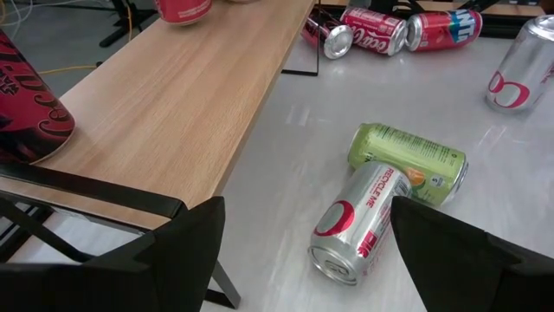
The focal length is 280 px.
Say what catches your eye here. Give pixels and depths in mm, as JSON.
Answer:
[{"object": "green can", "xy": [411, 158], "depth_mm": 301}]

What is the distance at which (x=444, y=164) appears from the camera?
29.0 centimetres

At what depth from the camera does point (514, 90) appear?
0.391 meters

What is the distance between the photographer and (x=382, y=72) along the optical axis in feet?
1.687

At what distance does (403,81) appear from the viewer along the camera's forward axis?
1.617 feet

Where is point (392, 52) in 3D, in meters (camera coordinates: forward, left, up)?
(0.530, -0.215, 0.202)

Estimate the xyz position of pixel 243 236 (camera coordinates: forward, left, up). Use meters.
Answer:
(0.320, 0.041, -0.088)

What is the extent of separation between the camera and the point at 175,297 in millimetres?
68

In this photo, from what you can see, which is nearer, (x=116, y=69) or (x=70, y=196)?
(x=70, y=196)

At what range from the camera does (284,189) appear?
0.359 meters

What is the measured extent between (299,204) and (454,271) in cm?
27.3

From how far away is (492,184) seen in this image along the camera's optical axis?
346 millimetres

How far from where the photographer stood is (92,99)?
25.9 cm

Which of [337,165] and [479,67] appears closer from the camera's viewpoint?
[337,165]

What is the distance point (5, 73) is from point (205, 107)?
0.128m

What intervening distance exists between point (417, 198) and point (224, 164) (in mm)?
243

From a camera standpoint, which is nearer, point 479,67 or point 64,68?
point 479,67

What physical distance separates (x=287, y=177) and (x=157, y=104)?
186 mm
